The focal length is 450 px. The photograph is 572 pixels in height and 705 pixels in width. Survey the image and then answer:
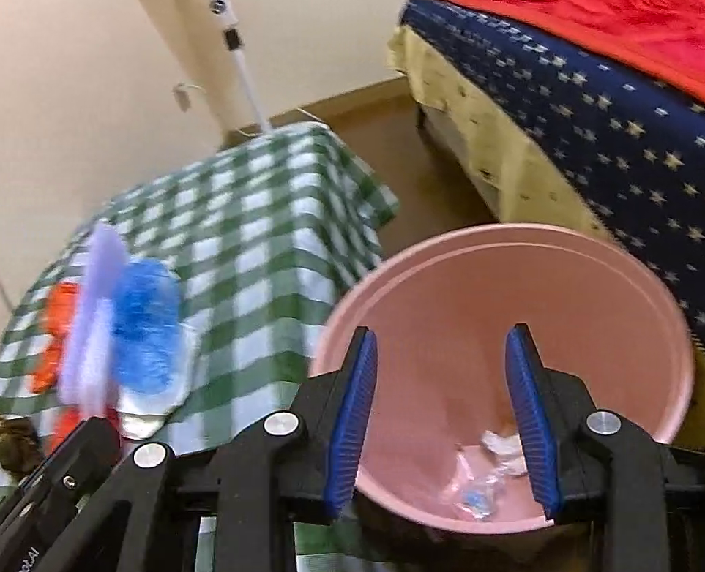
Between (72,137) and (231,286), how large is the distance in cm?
62.9

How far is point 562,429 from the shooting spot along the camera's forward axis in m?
0.074

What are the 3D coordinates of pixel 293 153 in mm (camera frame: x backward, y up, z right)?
(-575, 172, -82)

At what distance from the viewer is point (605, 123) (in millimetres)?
263

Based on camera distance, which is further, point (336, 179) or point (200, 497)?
point (336, 179)

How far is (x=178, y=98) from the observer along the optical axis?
50.70 inches

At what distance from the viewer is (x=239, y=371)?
312mm

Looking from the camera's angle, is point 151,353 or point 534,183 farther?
point 534,183

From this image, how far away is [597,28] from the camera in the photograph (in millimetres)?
290

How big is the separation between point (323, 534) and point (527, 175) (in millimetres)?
372

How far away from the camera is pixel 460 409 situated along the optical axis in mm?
465

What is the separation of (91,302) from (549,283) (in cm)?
37.4

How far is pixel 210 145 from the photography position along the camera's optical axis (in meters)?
1.484

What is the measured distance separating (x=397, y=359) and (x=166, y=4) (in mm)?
1489

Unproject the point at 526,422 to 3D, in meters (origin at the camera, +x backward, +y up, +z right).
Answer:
(-0.084, -0.029, 0.034)

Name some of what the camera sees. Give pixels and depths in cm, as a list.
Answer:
- pink bin (439, 293): 38.4 cm

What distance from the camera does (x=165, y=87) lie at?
3.936 ft

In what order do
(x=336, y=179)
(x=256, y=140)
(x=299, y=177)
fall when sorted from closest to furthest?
(x=299, y=177) → (x=336, y=179) → (x=256, y=140)
